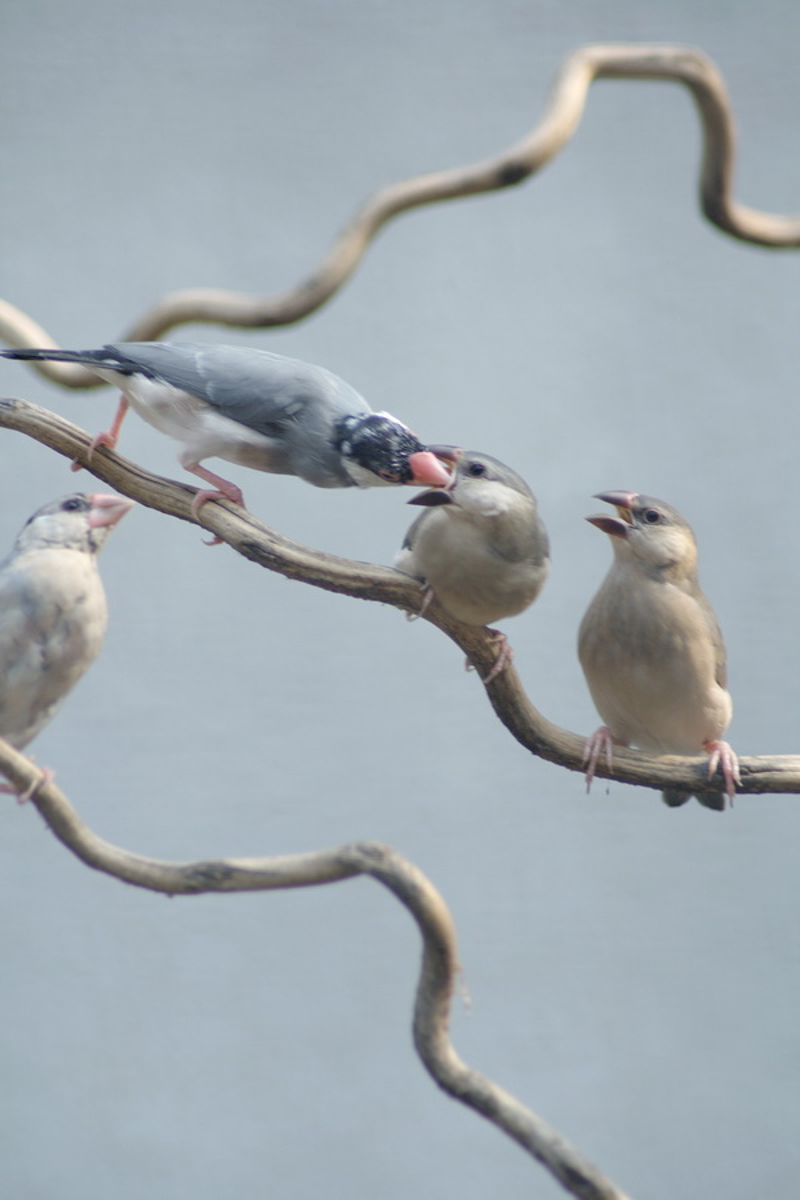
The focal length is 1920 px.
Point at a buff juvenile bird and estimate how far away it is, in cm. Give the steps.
Location: (478, 546)
Edges: (467, 452), (494, 676)
Size in pixels = √((494 − 467)² + (676 − 452)²) = 226 px
Real size ≈ 6.6 cm
Distance = focal length × real size / size in pixels = 1920 × 6.6 / 226 = 56.1 cm
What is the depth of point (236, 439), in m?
0.555
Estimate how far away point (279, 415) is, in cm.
55.3
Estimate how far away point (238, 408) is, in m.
0.553
